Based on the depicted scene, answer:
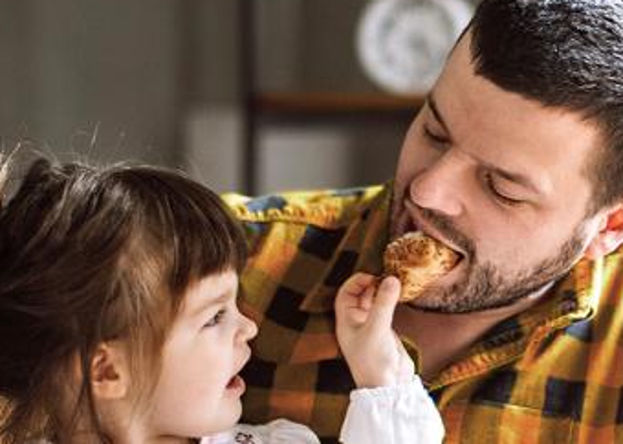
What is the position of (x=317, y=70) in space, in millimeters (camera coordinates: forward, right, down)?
(3611, 17, -378)

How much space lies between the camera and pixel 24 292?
132 cm

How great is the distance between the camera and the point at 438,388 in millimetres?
1551

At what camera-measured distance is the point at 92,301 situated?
1332 mm

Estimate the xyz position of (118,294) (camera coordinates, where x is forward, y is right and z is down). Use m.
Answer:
(1.34, -0.18, 0.07)

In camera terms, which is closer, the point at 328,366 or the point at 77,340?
the point at 77,340

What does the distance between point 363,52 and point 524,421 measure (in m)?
1.69

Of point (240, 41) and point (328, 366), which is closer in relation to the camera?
point (328, 366)

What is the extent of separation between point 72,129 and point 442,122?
6.55 feet

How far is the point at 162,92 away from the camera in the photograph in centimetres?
349

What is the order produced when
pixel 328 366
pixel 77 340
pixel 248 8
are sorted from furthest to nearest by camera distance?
1. pixel 248 8
2. pixel 328 366
3. pixel 77 340

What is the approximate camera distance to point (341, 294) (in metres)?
1.48

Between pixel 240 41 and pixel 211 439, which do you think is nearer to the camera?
pixel 211 439

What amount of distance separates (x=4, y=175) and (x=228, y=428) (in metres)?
0.33

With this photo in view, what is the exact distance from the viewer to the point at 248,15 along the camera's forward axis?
3.35 metres

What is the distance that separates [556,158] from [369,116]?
1710 millimetres

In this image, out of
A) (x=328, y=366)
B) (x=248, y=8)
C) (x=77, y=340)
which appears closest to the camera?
(x=77, y=340)

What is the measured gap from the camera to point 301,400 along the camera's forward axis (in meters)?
1.57

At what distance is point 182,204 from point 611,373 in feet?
1.70

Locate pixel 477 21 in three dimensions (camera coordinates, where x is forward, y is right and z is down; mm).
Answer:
(1561, 180, -218)

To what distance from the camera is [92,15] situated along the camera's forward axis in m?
3.41

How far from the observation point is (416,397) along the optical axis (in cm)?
138

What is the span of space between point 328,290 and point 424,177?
202mm
